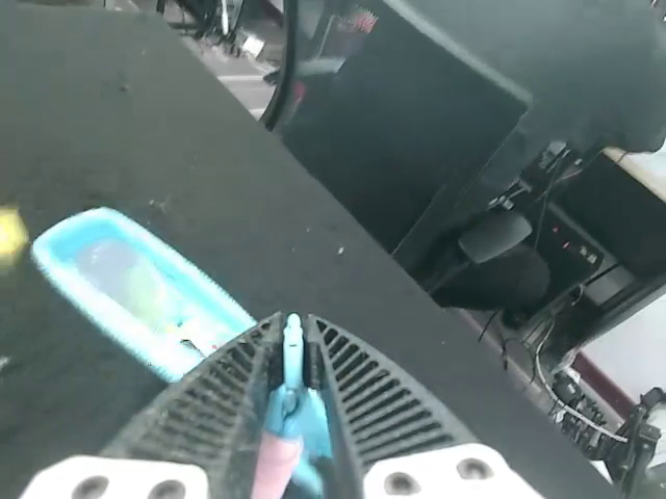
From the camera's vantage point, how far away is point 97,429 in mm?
291

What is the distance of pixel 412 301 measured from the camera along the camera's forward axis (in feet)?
1.58

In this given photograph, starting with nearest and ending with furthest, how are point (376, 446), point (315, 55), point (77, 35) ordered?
point (376, 446), point (77, 35), point (315, 55)

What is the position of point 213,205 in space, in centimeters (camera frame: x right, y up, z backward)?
(-10.9, 3.8, -45.4)

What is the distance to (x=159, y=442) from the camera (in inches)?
3.28

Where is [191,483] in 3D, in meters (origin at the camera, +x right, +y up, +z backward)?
(-0.021, -0.037, -0.073)

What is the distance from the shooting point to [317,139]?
2.584 ft

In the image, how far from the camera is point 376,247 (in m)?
0.51

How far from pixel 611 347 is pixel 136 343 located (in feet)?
5.68

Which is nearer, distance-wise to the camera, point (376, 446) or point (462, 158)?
point (376, 446)

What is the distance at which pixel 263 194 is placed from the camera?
1.619 feet

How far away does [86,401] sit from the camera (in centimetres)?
29.8

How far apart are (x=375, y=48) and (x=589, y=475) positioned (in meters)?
0.57

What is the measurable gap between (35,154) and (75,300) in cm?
15.3

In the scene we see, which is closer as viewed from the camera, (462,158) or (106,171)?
(106,171)

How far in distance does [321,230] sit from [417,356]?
0.16 meters

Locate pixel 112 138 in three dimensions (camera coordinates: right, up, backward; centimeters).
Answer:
(-20.5, 10.2, -45.4)

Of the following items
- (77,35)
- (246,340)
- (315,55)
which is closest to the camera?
(246,340)

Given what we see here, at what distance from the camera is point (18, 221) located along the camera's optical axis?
1.173ft

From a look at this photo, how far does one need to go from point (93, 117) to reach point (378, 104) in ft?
1.29

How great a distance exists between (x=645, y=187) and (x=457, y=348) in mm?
1153

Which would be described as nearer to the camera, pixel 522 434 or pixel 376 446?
pixel 376 446

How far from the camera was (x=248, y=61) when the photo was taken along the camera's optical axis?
2.18 metres
